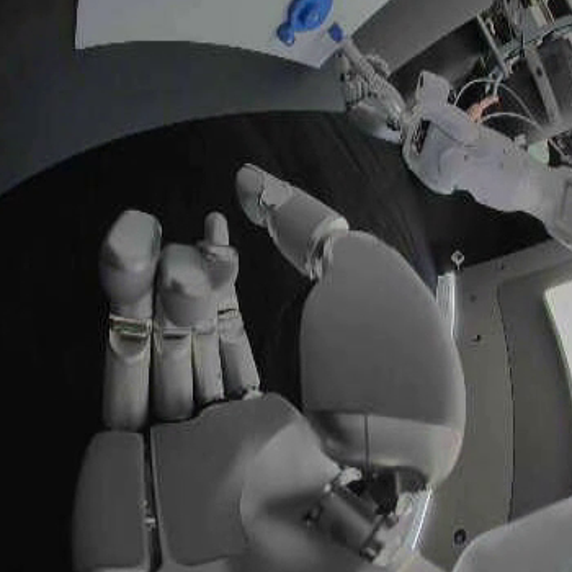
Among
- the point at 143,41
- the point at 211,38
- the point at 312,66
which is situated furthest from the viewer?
the point at 312,66

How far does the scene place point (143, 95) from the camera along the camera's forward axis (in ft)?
0.572

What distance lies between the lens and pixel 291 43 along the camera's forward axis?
20.9 centimetres

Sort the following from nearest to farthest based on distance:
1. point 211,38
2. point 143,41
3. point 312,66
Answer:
1. point 143,41
2. point 211,38
3. point 312,66

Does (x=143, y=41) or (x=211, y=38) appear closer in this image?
(x=143, y=41)

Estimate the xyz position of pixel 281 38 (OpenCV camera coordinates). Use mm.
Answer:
(2, -243, 203)

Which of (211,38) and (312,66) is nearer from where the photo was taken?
(211,38)

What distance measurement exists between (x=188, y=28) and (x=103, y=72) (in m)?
0.086

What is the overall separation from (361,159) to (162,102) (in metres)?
1.943

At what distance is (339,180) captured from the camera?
1488 mm

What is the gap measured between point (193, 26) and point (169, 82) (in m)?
0.069

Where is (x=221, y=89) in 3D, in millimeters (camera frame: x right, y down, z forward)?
(-89, -230, 260)

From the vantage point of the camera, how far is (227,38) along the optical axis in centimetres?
17.5

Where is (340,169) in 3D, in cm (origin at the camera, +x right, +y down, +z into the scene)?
(41.8, -68.5, 152.2)

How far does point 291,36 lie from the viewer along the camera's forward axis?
0.661 feet

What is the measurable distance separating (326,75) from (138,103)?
0.400m

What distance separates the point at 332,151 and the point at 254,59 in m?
1.385

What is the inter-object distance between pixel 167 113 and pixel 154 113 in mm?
22

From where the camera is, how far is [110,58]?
0.352ft

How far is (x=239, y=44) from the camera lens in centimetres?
19.4

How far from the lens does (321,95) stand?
49.5 centimetres

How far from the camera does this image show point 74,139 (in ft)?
0.472
